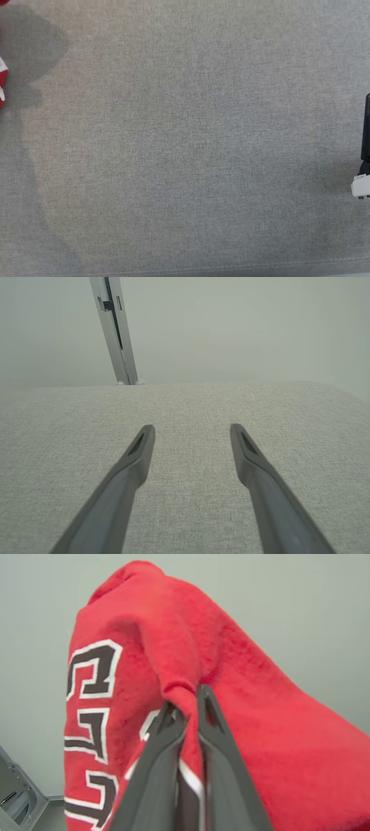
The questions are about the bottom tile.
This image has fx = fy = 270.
What's the straight distance from pixel (x=341, y=630) over to pixel (x=357, y=595), in meters? 0.058
What's the straight distance from pixel (x=367, y=691) over to pixel (x=348, y=657), in meters? 0.087
What's the straight distance from pixel (x=289, y=651) over to pixel (x=207, y=559), in meters? 0.212
From where this photo was taken, how far away is pixel (x=357, y=595), in meters? 0.415
What is the distance between the camera and pixel (x=341, y=630), in meters? 0.448
Find the depth of pixel (x=348, y=657). (in meters) 0.474
How far away does pixel (x=289, y=651) sit from the point where this was shot, in meters? 0.479
